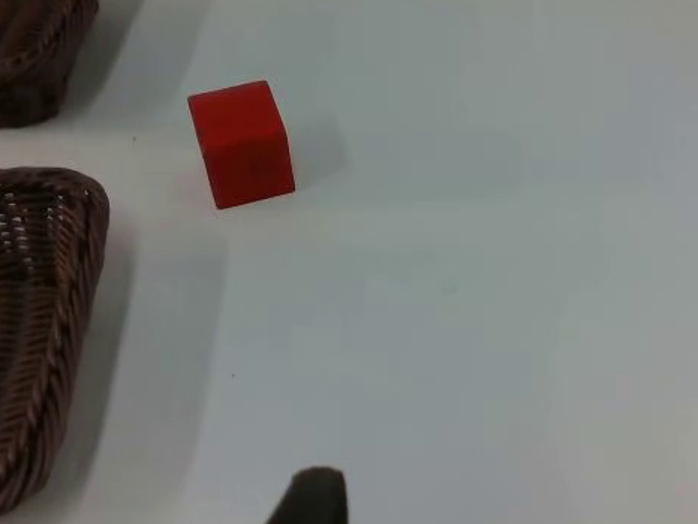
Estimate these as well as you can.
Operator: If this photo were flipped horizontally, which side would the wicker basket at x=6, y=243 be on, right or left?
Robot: right
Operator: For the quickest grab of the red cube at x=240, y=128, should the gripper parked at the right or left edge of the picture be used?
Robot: left
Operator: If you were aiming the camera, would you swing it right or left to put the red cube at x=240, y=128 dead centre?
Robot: left
